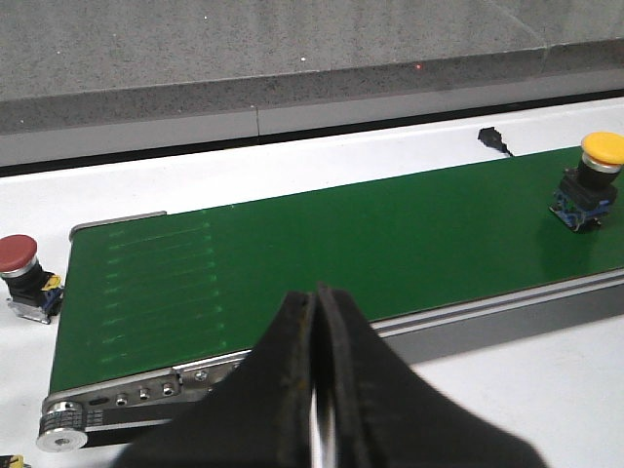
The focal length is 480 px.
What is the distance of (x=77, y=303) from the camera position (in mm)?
349

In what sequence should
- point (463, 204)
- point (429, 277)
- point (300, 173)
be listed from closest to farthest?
point (429, 277) → point (463, 204) → point (300, 173)

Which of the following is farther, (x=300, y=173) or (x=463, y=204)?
(x=300, y=173)

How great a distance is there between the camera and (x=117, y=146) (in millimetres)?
577

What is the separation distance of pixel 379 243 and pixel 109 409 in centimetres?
22.5

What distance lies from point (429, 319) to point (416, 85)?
34.7 cm

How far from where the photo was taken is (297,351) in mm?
86

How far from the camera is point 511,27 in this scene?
2.105 feet

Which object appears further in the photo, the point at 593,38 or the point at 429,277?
the point at 593,38

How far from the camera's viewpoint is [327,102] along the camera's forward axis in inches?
23.33

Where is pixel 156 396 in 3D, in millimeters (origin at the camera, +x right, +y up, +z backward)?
(-101, -119, -310)

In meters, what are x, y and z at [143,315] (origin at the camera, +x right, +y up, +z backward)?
(-0.120, -0.073, -0.342)

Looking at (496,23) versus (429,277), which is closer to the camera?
(429,277)

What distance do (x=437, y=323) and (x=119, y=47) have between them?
0.501 metres

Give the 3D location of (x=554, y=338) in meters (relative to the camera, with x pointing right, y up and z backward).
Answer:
(0.202, -0.106, -0.403)

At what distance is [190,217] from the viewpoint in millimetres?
416

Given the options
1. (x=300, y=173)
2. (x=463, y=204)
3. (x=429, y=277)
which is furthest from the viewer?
(x=300, y=173)

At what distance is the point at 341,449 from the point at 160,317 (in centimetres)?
29.6

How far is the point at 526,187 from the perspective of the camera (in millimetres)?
439

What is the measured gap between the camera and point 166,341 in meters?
0.326

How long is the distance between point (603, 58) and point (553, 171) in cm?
29.2

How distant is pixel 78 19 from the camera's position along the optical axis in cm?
66.0

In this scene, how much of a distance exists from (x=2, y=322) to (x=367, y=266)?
1.046ft
